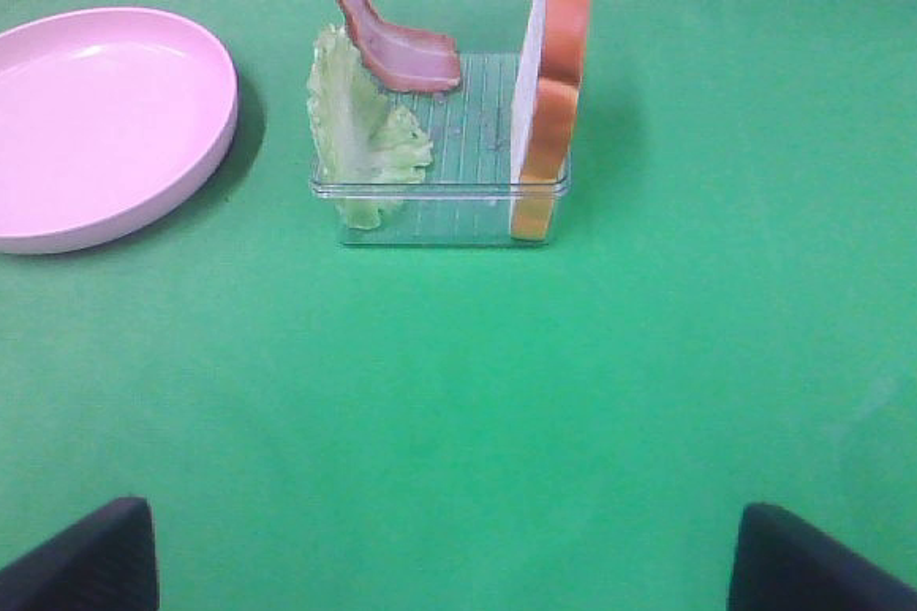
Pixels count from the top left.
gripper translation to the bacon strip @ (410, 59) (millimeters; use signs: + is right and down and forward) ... -14, -66, 416
